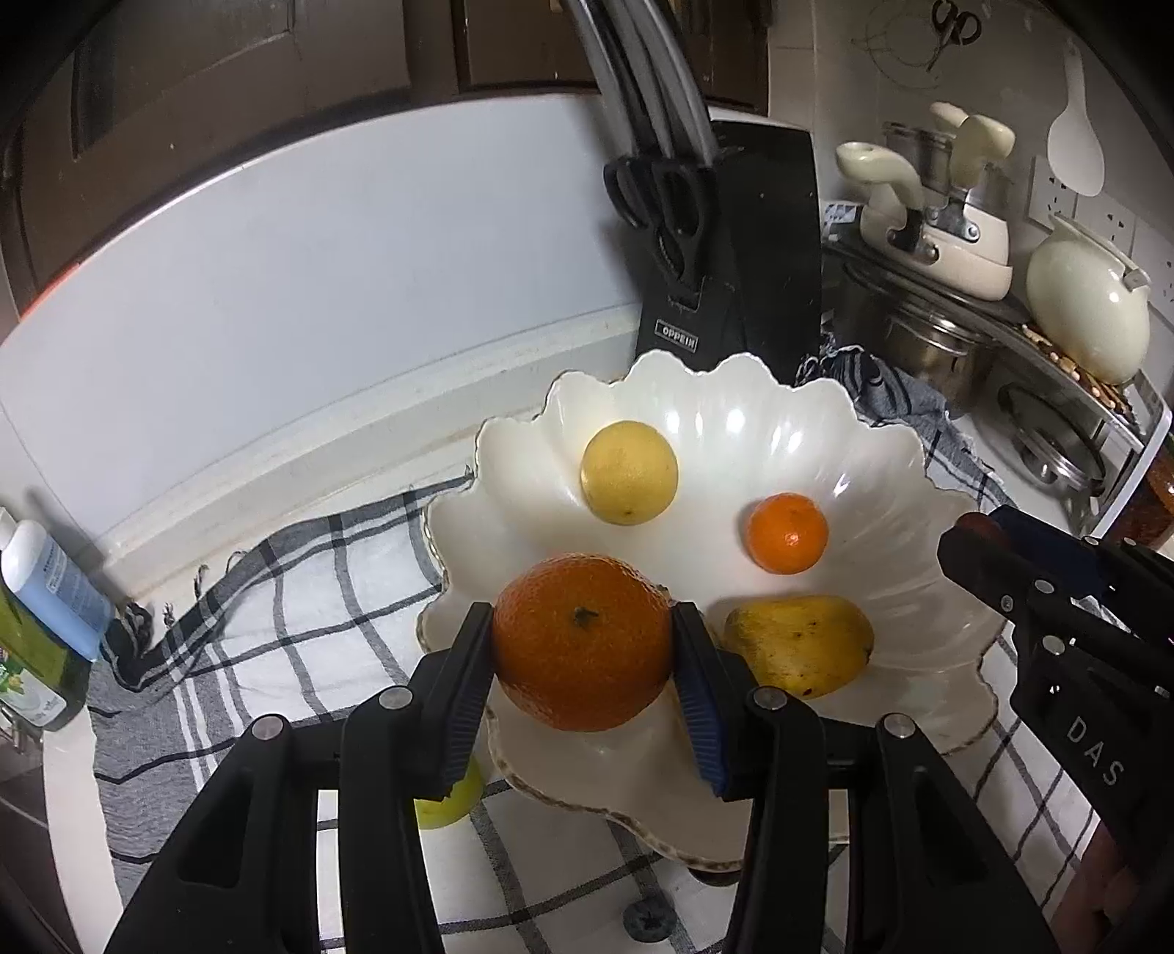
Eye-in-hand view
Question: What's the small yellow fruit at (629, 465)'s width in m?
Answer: 0.053 meters

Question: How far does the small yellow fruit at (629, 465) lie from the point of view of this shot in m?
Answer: 0.237 meters

